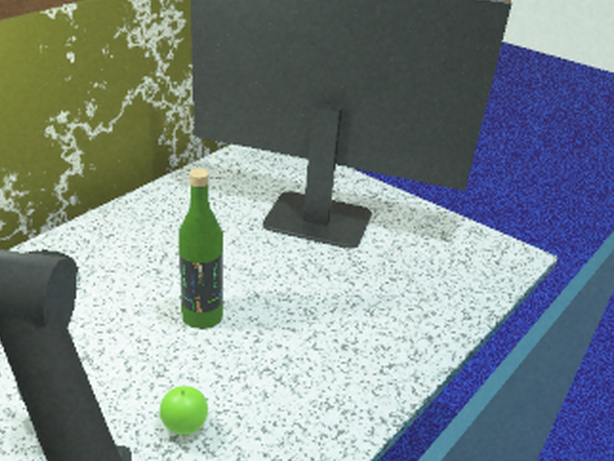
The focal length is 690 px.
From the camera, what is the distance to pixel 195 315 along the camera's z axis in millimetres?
1218

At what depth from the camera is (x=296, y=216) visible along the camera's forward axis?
1554 millimetres

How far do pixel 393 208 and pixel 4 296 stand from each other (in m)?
1.202

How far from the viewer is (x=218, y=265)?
1.178 m

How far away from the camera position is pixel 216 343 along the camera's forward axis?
1208 millimetres

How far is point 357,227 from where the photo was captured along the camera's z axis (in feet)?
5.033

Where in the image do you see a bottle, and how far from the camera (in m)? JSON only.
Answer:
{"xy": [201, 258], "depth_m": 1.147}

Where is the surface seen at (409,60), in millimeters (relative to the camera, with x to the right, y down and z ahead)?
(188, -315, 1315)

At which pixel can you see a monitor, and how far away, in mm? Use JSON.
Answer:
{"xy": [340, 80], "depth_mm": 1374}

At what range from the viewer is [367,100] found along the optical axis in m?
1.379

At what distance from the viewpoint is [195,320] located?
122.6cm

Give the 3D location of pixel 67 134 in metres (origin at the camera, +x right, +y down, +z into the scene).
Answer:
(-0.515, -0.207, 1.478)

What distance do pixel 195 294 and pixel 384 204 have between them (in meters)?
0.611

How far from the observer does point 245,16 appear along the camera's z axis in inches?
53.54
